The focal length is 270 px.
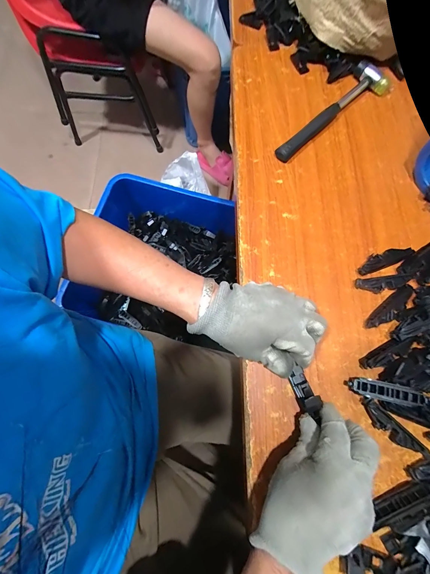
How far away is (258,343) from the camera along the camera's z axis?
267mm

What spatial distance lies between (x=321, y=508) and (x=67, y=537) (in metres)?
0.20

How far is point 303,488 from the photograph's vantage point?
22.1 centimetres

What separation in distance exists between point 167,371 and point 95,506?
17.5cm

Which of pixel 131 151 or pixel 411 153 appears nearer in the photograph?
pixel 411 153

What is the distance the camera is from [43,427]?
0.21 metres

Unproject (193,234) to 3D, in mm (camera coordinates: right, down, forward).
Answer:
(-68, -166, 841)

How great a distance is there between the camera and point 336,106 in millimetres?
418

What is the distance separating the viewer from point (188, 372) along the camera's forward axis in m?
0.41

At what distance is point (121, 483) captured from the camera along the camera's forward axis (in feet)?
0.99

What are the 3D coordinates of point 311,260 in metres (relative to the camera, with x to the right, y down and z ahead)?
(0.130, -0.036, 0.361)

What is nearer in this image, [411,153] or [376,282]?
[376,282]

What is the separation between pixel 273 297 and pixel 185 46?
33.91 inches

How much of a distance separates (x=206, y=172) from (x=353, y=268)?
2.894ft

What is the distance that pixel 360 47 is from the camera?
43.4 cm

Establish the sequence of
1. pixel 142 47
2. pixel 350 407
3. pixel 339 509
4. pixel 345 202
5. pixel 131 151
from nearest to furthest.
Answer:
pixel 339 509 → pixel 350 407 → pixel 345 202 → pixel 142 47 → pixel 131 151

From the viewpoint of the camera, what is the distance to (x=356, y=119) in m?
0.44

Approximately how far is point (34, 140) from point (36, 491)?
4.558 ft

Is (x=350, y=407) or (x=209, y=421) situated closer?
(x=350, y=407)

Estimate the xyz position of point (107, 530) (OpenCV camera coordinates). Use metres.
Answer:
(-0.113, 0.256, 0.279)

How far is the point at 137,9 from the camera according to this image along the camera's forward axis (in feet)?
2.25

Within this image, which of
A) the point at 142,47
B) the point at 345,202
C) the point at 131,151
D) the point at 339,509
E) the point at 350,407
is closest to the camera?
the point at 339,509

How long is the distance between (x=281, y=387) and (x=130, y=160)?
3.668ft
